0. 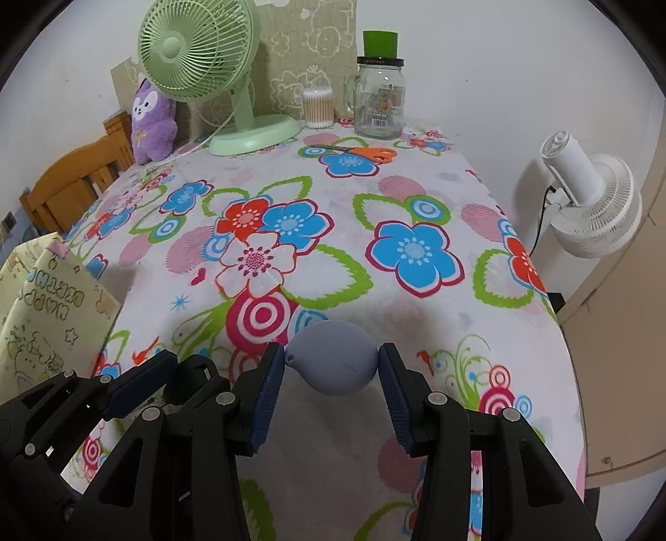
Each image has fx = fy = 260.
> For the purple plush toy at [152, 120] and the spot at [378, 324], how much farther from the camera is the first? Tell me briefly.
Something like 18.4 cm.
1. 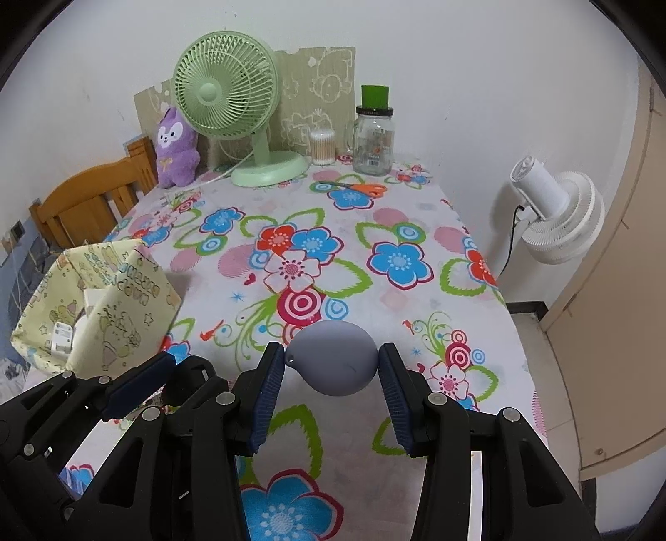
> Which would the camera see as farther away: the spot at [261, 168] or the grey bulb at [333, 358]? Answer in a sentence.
That's the spot at [261, 168].
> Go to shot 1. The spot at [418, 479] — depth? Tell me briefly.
14.5 cm, roughly.
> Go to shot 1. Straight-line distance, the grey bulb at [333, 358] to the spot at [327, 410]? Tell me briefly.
~9.8 cm
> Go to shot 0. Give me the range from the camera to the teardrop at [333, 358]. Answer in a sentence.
I'd say 11.7 cm.
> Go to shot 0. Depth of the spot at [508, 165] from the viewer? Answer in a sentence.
Its depth is about 47.8 cm.
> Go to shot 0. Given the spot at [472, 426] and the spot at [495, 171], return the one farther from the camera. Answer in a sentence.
My answer is the spot at [495, 171].
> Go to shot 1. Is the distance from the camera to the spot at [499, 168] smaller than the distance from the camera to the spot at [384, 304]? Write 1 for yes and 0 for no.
0
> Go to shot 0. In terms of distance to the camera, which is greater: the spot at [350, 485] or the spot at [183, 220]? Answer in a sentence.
The spot at [183, 220] is farther.
